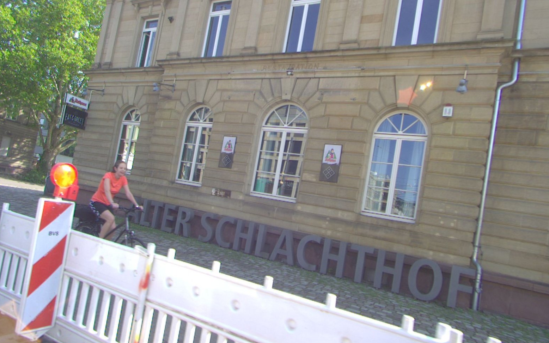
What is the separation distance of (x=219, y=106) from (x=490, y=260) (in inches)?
339

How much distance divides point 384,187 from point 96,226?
7.30 meters

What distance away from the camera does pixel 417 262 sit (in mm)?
8090

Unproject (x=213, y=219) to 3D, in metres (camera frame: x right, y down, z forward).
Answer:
(-1.86, 1.39, 10.45)

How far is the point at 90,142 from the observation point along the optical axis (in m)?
15.1

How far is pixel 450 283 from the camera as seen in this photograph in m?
7.82

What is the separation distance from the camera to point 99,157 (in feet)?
48.2

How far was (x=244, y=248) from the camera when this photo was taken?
10.3 metres

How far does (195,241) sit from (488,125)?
810 centimetres

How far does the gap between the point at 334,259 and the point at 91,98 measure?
13.1 meters

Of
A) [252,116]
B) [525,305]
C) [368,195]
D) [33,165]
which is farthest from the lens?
[33,165]

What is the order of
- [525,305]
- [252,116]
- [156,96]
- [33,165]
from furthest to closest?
[33,165], [156,96], [252,116], [525,305]

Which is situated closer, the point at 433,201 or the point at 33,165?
the point at 433,201

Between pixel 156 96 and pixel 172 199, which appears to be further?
pixel 156 96

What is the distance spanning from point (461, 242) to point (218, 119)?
25.4ft

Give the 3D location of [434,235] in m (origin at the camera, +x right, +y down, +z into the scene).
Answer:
(3.73, 1.44, 8.29)

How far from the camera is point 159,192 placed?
1217 cm

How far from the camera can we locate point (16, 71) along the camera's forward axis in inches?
1084

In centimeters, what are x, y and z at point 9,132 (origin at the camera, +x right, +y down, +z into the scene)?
(-2869, -406, 3644)

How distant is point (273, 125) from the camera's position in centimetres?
1160

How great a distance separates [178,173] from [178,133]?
4.54ft

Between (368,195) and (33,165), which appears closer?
(368,195)

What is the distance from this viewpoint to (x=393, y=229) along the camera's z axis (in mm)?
8670
